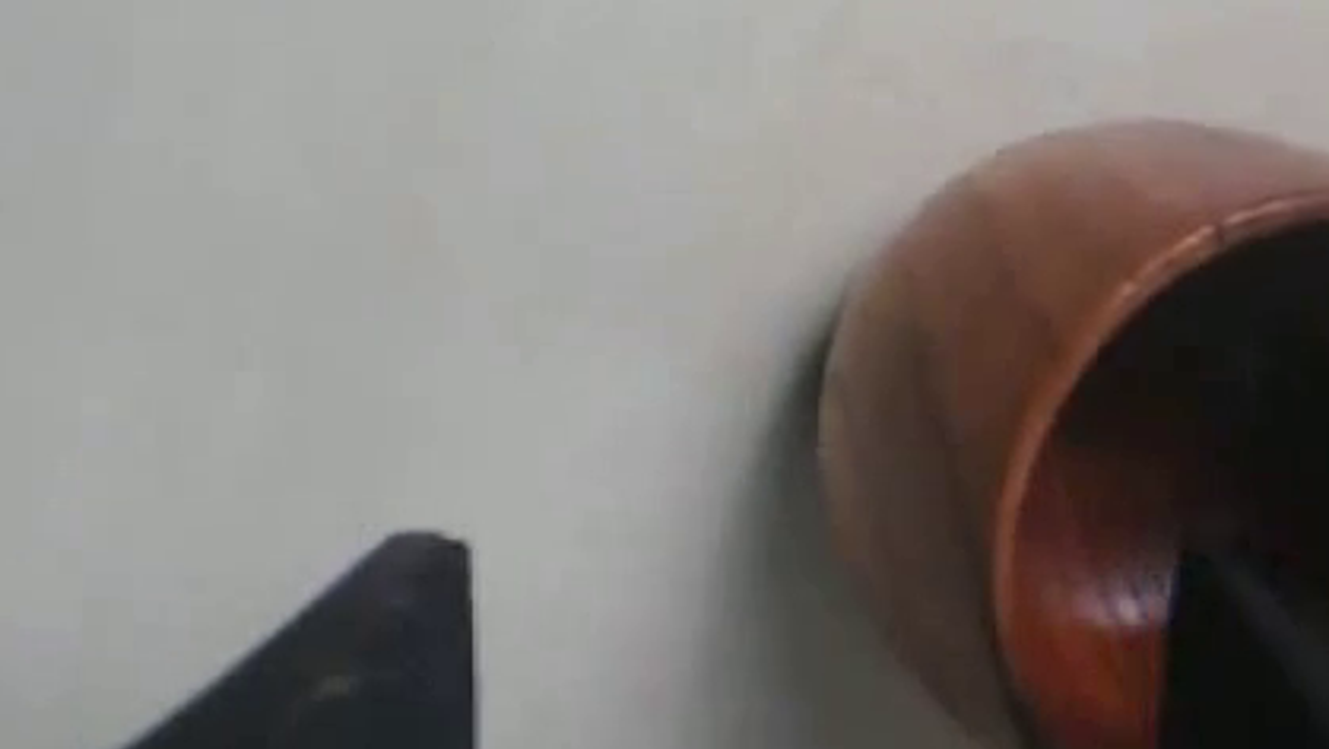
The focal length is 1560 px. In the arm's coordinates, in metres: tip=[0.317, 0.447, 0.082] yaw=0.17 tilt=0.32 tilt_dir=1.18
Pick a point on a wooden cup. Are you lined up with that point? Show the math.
Wooden cup: at (1149, 341)
Where the gripper would land: (703, 410)
Gap right in the picture ≈ 0.056 m
Gap up in the picture ≈ 0.012 m
Picture right, in the arm's axes = (cos(yaw), sin(yaw)) = (cos(0.17), sin(0.17)) = (0.986, 0.169)
Picture up, in the arm's axes = (-sin(yaw), cos(yaw)) = (-0.169, 0.986)
Move = gap right × picture right + gap up × picture up = 0.056 × (0.986, 0.169) + 0.012 × (-0.169, 0.986) = (0.053, 0.021) m
Goal = tip + move = (0.317, 0.447) + (0.053, 0.021) = (0.370, 0.468) m
Distance to move = √(0.053² + 0.021²) = 0.057 m
Lined up (within 0.02 m)? 0.057 ≥ 0.02, so no
